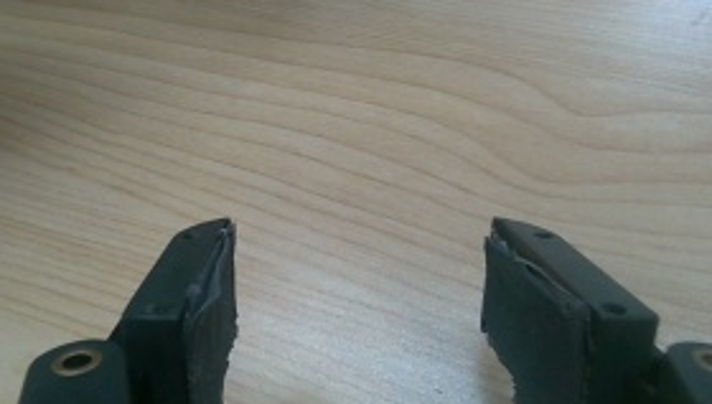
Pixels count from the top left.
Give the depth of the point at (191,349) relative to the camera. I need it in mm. 70 mm, roughly.
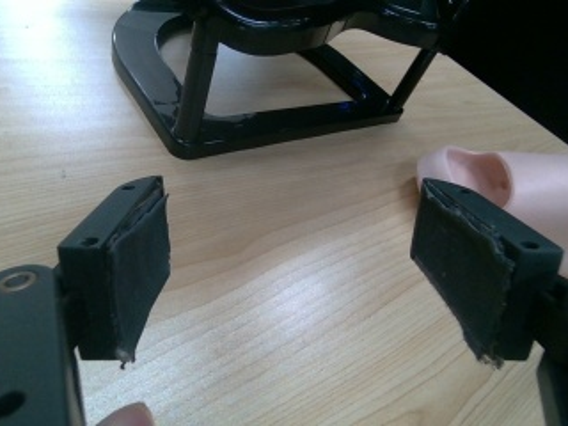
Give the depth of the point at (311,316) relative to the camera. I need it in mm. 218 mm, roughly.
